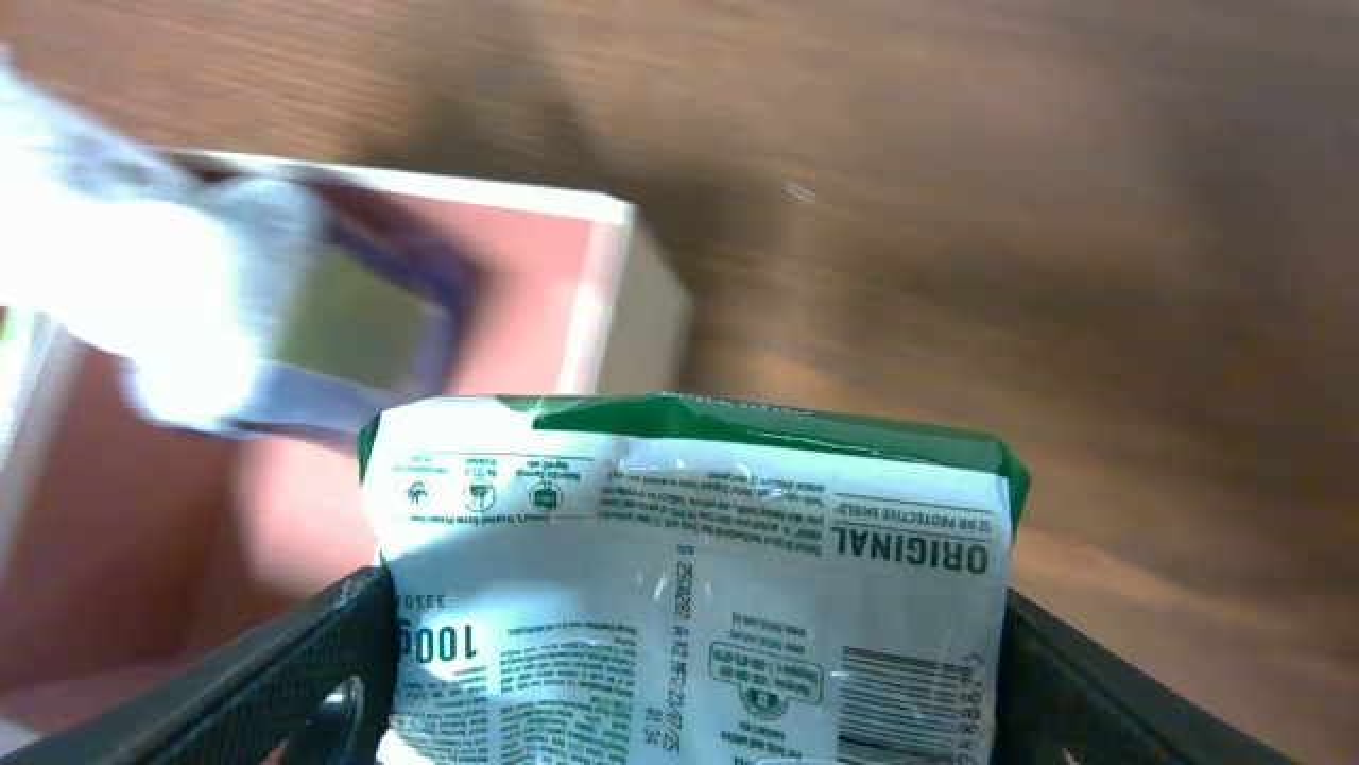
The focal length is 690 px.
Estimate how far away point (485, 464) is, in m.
0.090
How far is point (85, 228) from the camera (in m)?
0.179
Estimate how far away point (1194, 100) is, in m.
0.247
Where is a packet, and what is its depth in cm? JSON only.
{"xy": [701, 572], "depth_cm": 8.6}
